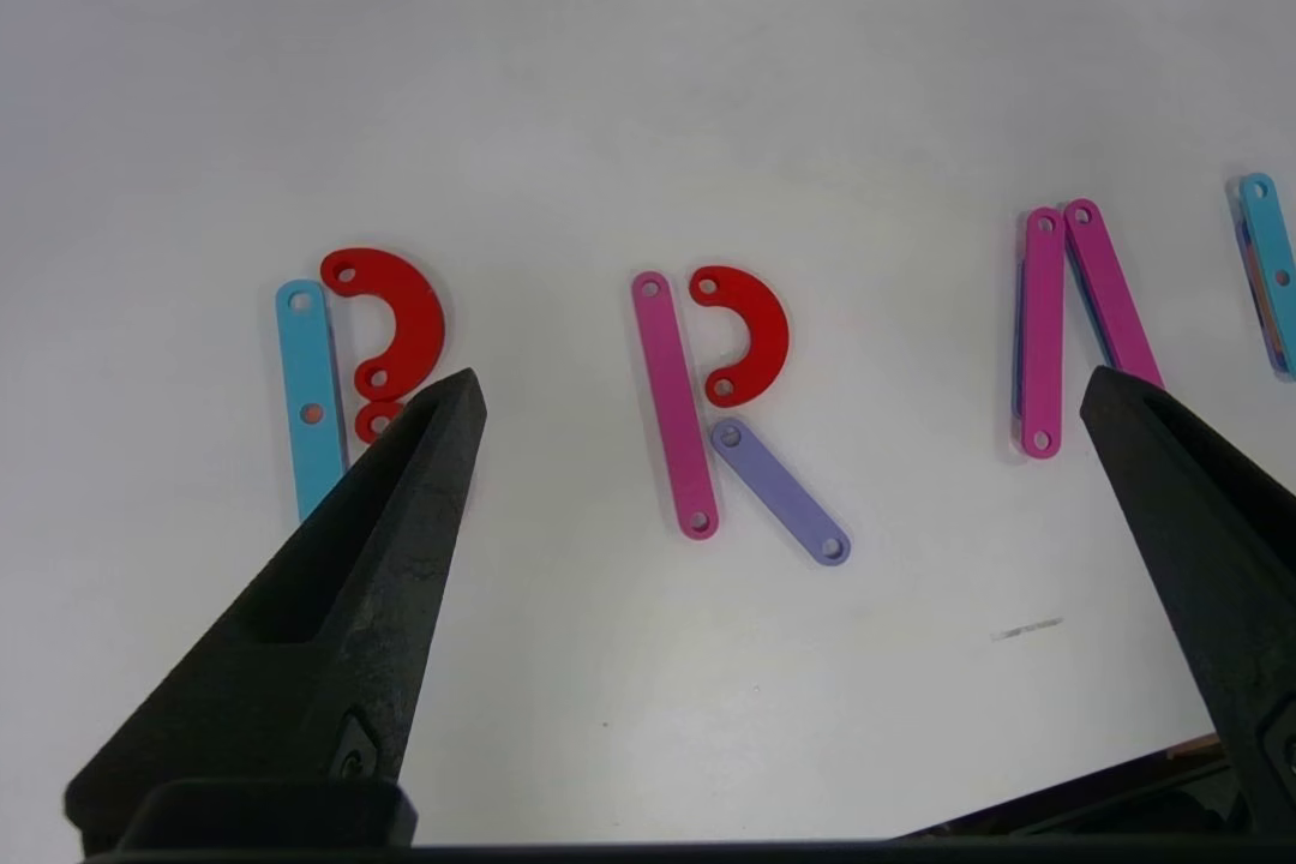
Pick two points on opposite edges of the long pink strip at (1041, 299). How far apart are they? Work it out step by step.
Actual size ≈ 13.1 cm
Edge pixels: (1039, 457), (1043, 208)
Size in pixels = sqrt((1043 - 1039)^2 + (457 - 208)^2) = 249 px
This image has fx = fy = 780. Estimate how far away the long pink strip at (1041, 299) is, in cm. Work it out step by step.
Distance = focal length * actual size / size in pixels = 780 * 13.1 / 249 = 41.0 cm
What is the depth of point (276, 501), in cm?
33.9
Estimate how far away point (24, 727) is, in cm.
31.3
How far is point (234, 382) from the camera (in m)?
0.344
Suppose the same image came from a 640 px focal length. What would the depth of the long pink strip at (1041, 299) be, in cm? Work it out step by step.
Distance = focal length * actual size / size in pixels = 640 * 13.1 / 249 = 33.7 cm
